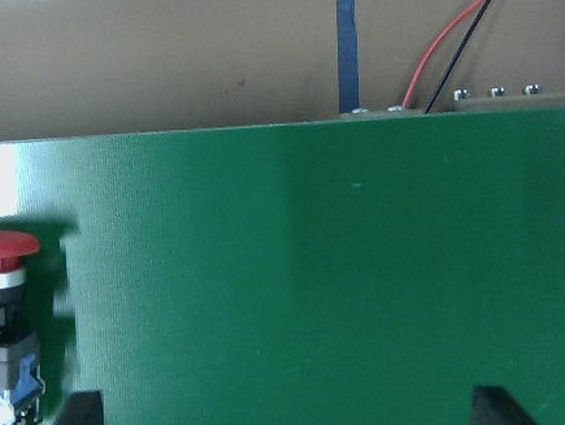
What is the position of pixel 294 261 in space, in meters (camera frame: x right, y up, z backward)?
(0.004, -0.019, -0.241)

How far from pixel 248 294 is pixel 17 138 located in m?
0.160

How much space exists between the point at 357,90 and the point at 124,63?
4.83 inches

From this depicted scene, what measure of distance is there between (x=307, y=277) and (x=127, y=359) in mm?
79

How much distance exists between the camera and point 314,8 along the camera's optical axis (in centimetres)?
31.1

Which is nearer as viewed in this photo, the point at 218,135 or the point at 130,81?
the point at 218,135

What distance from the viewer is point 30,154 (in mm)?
238

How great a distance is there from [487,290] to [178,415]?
13.1cm

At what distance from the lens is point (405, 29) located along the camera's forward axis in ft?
1.024

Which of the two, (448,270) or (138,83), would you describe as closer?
(448,270)

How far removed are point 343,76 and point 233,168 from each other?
103 millimetres

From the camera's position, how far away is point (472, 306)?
0.796ft

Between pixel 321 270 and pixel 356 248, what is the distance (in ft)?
0.054

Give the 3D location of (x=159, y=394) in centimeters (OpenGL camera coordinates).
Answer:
(-4.9, -7.2, -24.1)

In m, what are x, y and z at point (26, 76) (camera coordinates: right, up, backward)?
(-0.135, 0.072, -0.308)

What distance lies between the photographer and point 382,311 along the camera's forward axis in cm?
24.2

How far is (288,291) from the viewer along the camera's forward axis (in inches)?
9.51

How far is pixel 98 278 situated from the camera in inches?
9.44

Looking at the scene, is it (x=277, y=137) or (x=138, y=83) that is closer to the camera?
(x=277, y=137)

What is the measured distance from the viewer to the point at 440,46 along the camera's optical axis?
1.025 feet

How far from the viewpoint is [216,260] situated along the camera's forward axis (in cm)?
24.1
